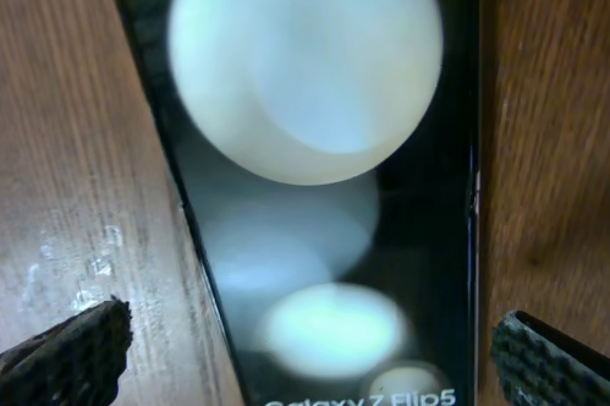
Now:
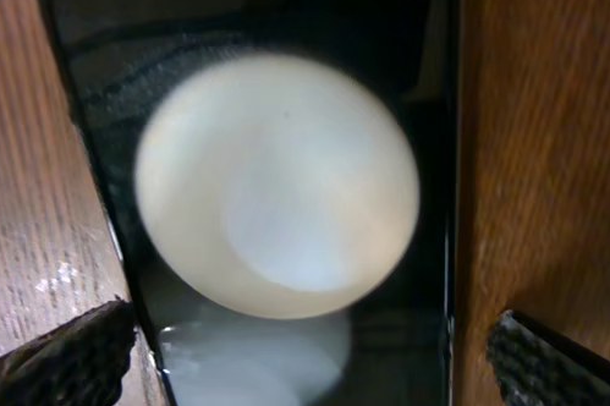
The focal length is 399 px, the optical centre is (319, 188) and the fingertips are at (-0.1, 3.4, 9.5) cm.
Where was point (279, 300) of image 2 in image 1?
[309, 163]
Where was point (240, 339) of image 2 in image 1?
[273, 210]
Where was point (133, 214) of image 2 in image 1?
[168, 81]
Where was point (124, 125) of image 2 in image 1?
out of view
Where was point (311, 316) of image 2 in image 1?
[341, 181]
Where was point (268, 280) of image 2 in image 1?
[297, 142]
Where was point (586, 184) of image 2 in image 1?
[608, 31]
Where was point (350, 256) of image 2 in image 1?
[377, 112]
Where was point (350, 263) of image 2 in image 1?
[377, 120]
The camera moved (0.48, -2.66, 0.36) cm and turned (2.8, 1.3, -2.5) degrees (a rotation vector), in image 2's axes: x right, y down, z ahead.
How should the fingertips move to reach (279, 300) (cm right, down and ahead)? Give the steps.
Match in image 1: (309, 163)
Lens distortion: small
With the camera's turn undone = (309, 163) rotated by (-2.8, -1.3, 2.5) degrees = (301, 182)
Parallax in y = 182 - 300 = -118 px
Pixels from centre = 182 - 188 = -6 px
Depth = (focal length × move down - pixels from centre × move ahead) / parallax = (399 × (-2.66) - (-6) × 0.36) / (-118) = (-1061.34 - (-2.16)) / (-118) = -1059.18 / (-118) = 9.0 cm
Right of the camera = (x - centre x) × depth / focal length = (279 - 319) × 9.0 / 399 = -0.9 cm
Down from the camera = (y - centre y) × depth / focal length = (300 - 188) × 9.0 / 399 = 2.5 cm
Offset = (right, down, depth) - fingertips = (-0.9, 2.5, 9.0) - (-0.1, 3.4, 9.5) = (-0.8, -0.9, -0.5) cm
Between the fingers? yes
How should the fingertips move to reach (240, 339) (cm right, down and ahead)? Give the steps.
Match in image 1: (273, 210)
Lens distortion: small
With the camera's turn undone = (273, 210) rotated by (-2.8, -1.3, 2.5) degrees = (262, 227)
Parallax in y = 227 - 339 = -112 px
Pixels from centre = 227 - 188 = 39 px
Depth = (focal length × move down - pixels from centre × move ahead) / parallax = (399 × (-2.66) - 39 × 0.36) / (-112) = (-1061.34 - 14.04) / (-112) = -1075.38 / (-112) = 9.6 cm
Right of the camera = (x - centre x) × depth / focal length = (240 - 319) × 9.6 / 399 = -1.9 cm
Down from the camera = (y - centre y) × depth / focal length = (339 - 188) × 9.6 / 399 = 3.6 cm
Offset = (right, down, depth) - fingertips = (-1.9, 3.6, 9.6) - (-0.1, 3.4, 9.5) = (-1.8, 0.2, 0.1) cm
Between the fingers? yes
